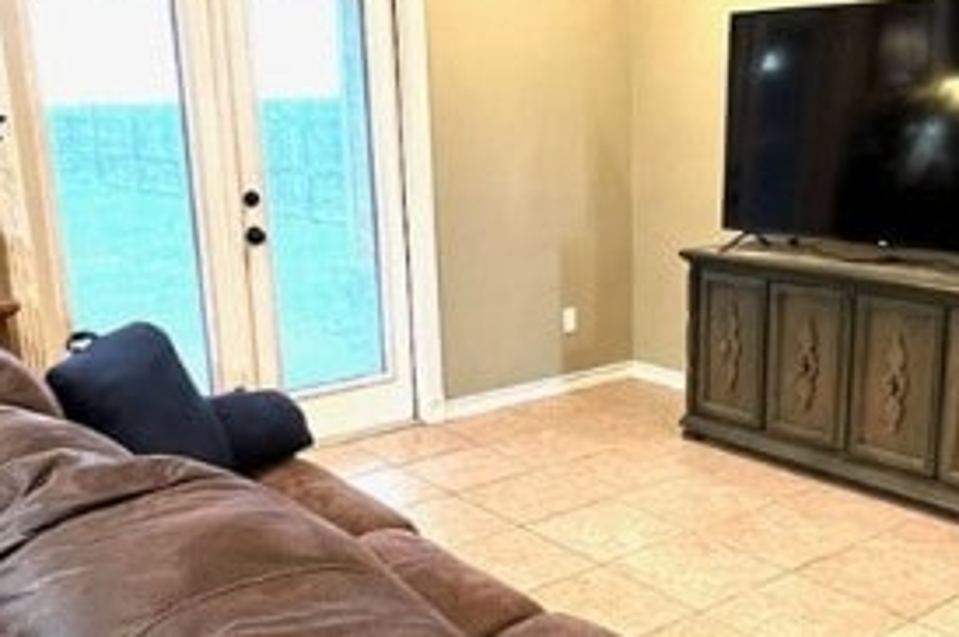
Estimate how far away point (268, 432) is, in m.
2.77
